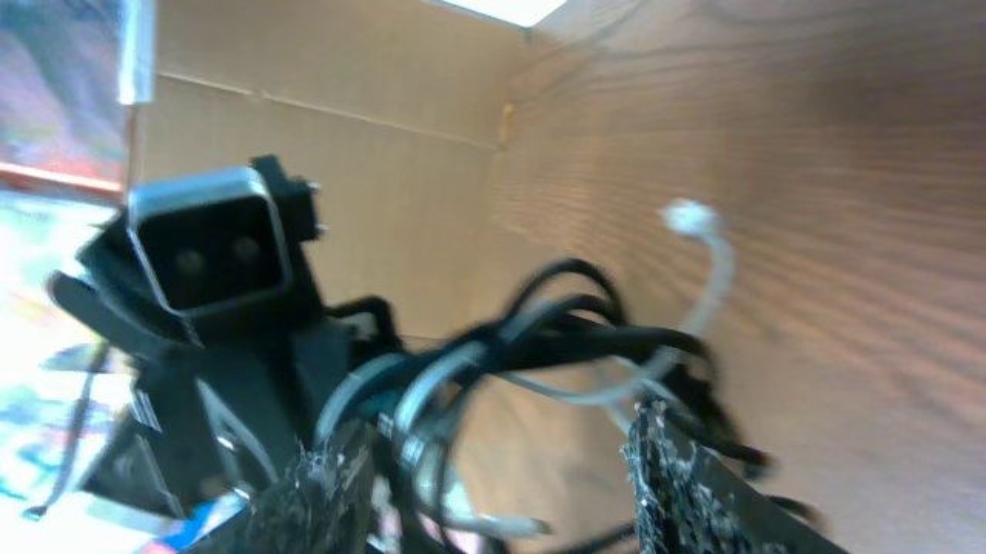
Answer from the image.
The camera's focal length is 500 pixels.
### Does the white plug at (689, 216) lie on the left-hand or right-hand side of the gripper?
right

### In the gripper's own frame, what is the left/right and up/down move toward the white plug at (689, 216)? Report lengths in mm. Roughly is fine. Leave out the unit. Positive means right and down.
160, 53

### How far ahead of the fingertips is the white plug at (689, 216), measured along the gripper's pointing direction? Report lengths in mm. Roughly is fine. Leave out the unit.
316

